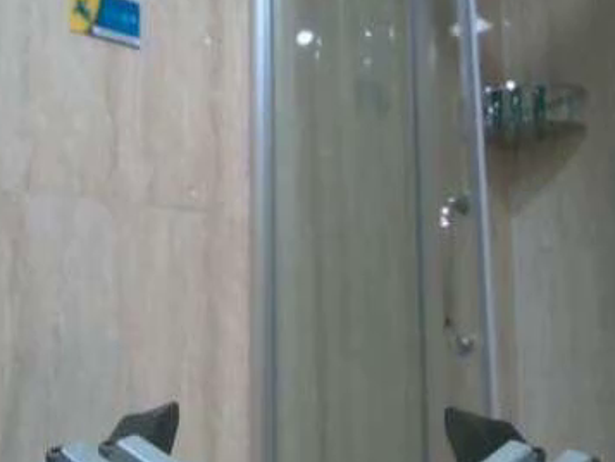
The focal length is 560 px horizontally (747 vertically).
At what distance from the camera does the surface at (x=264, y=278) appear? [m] 1.056 m
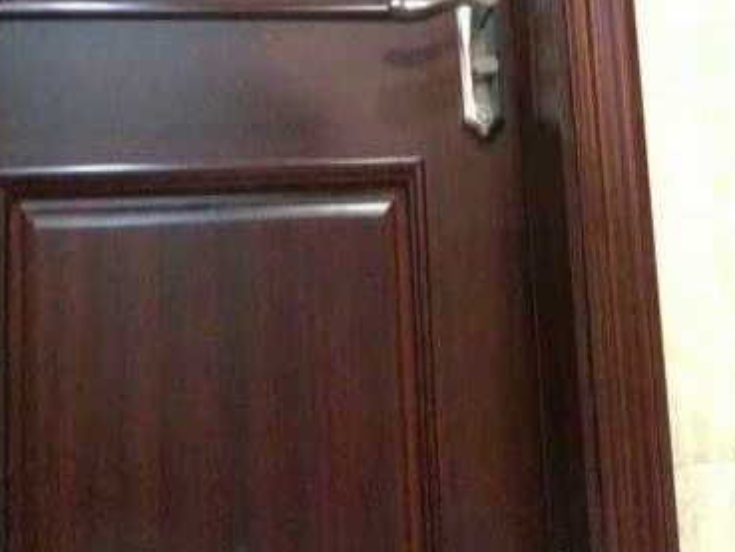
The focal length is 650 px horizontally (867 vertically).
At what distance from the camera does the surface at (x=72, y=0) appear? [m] 0.701 m
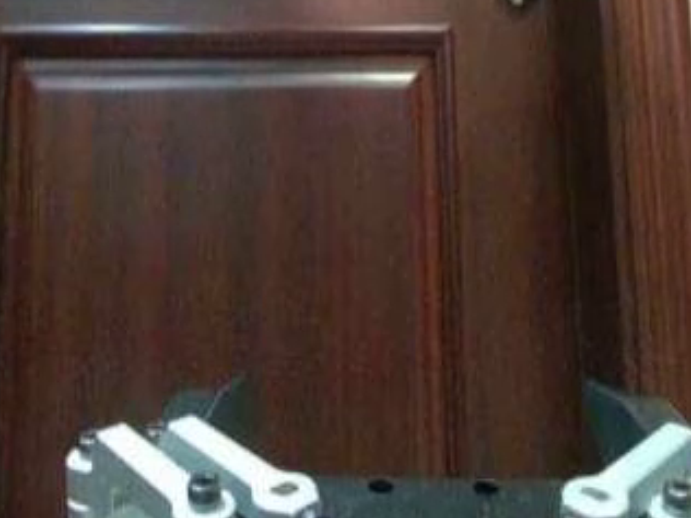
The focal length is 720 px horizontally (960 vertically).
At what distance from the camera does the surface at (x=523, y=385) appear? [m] 0.685 m
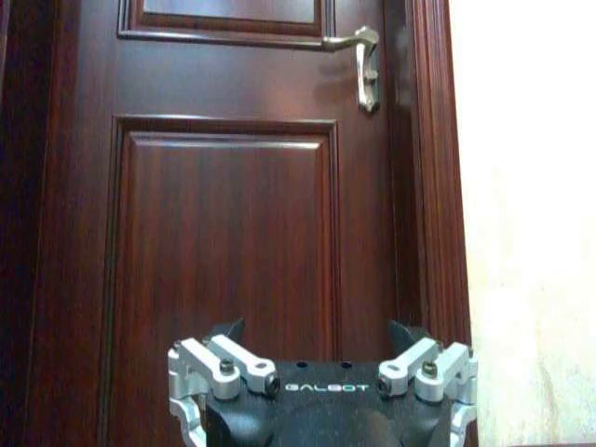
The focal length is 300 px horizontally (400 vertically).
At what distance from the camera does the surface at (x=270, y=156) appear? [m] 0.618 m
